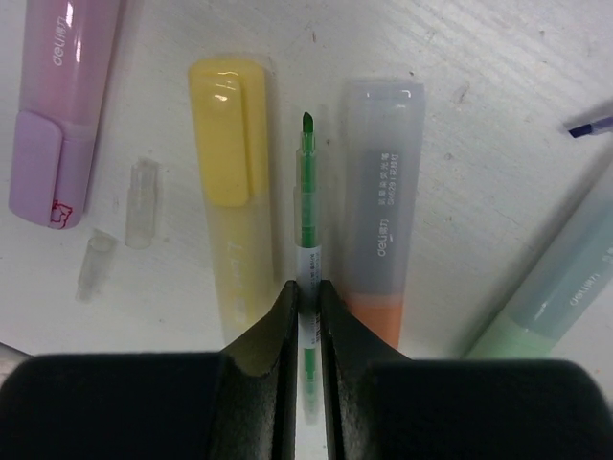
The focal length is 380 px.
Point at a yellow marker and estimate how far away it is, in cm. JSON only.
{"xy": [226, 86], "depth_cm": 11.0}
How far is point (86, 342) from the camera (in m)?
0.186
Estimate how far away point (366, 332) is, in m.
0.093
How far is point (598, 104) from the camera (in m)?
0.116
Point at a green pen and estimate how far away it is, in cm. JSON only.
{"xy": [305, 192], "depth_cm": 12.5}
